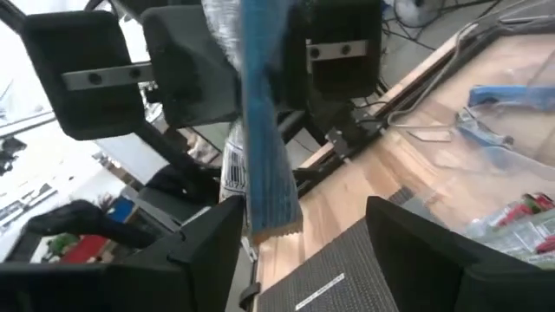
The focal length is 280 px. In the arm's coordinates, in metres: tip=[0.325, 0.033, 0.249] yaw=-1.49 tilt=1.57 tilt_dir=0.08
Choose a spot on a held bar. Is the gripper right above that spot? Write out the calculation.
Held bar: pixel (259, 121)
Going straight down, the gripper lands at: (305, 205)
Error right in the image ≈ 0.009 m, after correcting for the viewing angle (in raw pixels, the point is left of the landing spot)
Error up in the image ≈ -0.001 m
Image right, in the arm's axes = (cos(yaw), sin(yaw)) = (cos(-1.49), sin(-1.49)) = (0.081, -0.997)
Image up, in the arm's axes = (-sin(yaw), cos(yaw)) = (0.997, 0.081)
Move = error right * image right + error up * image up = 0.009 * (0.081, -0.997) + (-0.001) * (0.997, 0.081) = (0.000, -0.009) m
New position = tip + move = (0.325, 0.033) + (0.000, -0.009) = (0.325, 0.024) m
Length of the move = sqrt(0.000^2 + (-0.009)^2) = 0.009 m
Lined up (within 0.02 m)? 0.009 < 0.02, so yes
